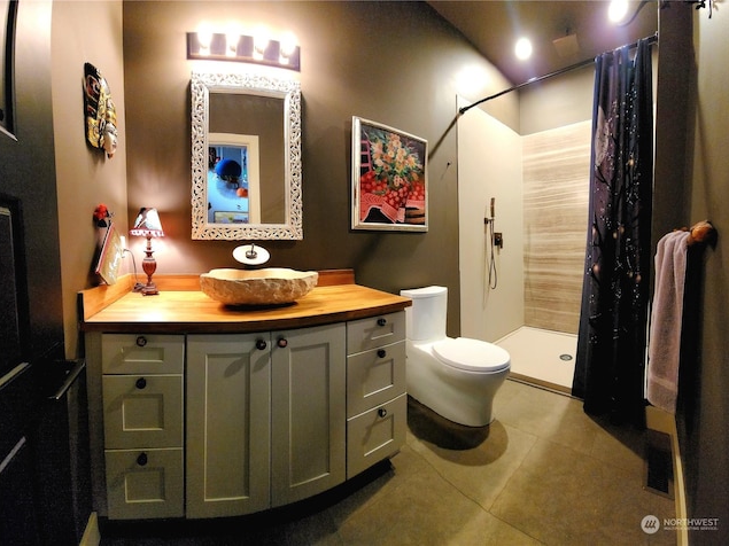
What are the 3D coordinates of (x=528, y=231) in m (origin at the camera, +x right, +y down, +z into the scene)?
(1.85, -0.47, 3.19)

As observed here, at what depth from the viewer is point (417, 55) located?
2.05 m

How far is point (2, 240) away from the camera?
1.64 ft

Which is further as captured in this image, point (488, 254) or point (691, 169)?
point (488, 254)

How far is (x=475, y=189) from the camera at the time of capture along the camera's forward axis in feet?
8.32

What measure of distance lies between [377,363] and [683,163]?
1.78 meters

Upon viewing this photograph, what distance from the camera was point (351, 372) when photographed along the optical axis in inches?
46.6

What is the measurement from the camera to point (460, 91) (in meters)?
2.38

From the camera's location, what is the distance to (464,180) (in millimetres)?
2406

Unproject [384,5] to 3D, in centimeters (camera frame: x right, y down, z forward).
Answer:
(13, -180, 189)

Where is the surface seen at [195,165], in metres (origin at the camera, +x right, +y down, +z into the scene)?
(-0.88, -0.56, 1.46)

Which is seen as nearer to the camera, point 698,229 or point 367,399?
point 698,229

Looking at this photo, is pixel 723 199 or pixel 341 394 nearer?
pixel 723 199

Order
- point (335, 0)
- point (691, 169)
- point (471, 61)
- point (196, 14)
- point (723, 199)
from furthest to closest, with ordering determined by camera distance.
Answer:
point (471, 61)
point (335, 0)
point (196, 14)
point (691, 169)
point (723, 199)

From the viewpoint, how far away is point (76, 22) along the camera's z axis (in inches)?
40.2

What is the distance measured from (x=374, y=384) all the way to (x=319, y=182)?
3.90 feet

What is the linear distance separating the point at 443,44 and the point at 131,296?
107 inches

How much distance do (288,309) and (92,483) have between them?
897 millimetres

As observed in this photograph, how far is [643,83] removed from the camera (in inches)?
67.3

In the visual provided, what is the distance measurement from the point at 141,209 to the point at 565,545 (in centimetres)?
226

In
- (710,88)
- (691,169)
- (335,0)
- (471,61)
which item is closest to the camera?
(710,88)

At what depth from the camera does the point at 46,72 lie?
0.63 m

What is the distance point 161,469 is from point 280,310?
68 centimetres
